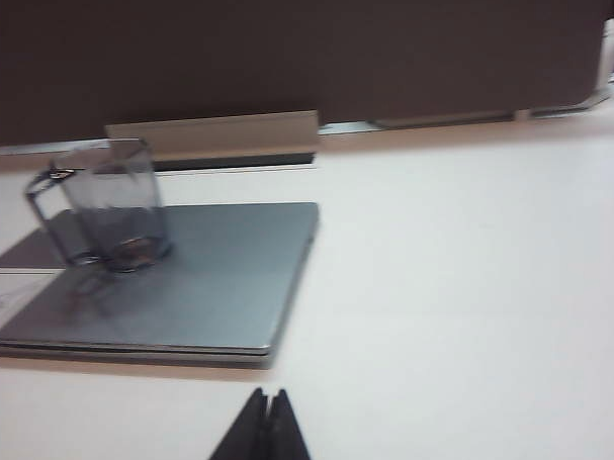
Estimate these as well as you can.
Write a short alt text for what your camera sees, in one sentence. A clear mug sits on a flat grey object on a white table, with a dark gripper tip at the bottom edge.
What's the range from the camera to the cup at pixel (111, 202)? 39.0 centimeters
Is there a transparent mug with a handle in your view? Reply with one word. Yes
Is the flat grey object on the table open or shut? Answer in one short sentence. The flat grey object is shut.
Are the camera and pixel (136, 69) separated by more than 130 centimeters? nope
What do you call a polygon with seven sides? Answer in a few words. A heptagon
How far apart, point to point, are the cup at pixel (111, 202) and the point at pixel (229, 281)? 11.9 centimeters
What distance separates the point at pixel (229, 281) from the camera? 38.9 centimeters
